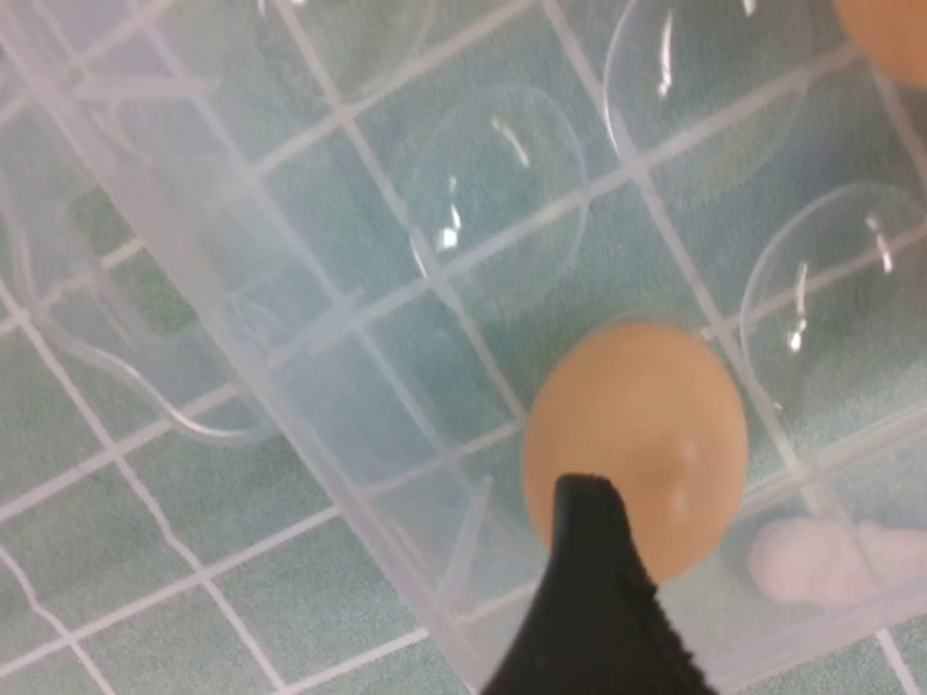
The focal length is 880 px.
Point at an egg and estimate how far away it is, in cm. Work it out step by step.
Position in the image: (639, 409)
Edge pixels: (534, 407), (744, 482)
Apparent size = sqrt((744 - 534)**2 + (482 - 407)**2) = 223 px
Physical size ~ 4.1 cm
Distance = focal length * physical size / apparent size = 880 * 4.1 / 223 = 16.2 cm
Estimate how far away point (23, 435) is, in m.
0.23
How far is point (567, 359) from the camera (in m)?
0.17
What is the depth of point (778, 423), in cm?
19.4
